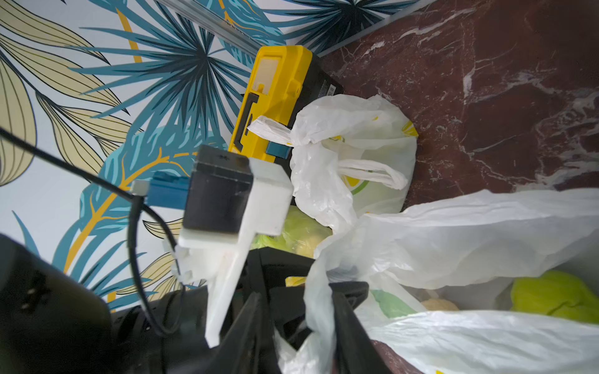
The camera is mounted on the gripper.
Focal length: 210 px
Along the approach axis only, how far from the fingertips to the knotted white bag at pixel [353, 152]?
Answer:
0.254 metres ahead.
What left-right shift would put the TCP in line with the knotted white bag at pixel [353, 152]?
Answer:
For the knotted white bag at pixel [353, 152]: 0.090 metres to the right.
